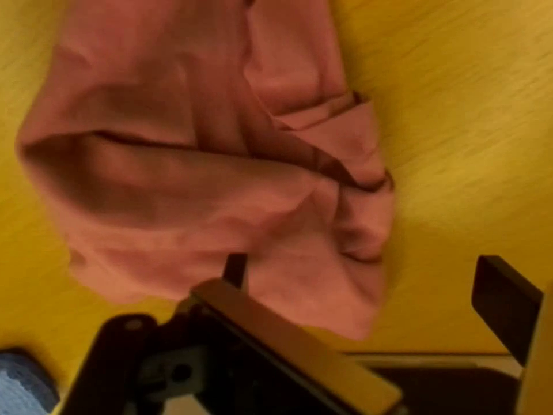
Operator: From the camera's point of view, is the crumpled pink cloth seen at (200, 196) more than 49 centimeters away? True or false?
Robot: false
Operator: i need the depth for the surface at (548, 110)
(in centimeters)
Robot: approximately 21.0 centimeters
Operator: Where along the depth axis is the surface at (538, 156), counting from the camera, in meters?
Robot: approximately 0.224 meters
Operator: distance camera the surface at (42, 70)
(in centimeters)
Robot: approximately 19.8 centimeters
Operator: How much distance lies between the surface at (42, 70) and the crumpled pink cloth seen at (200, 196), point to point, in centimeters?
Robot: approximately 9.4 centimeters
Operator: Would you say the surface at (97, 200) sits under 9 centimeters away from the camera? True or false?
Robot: false
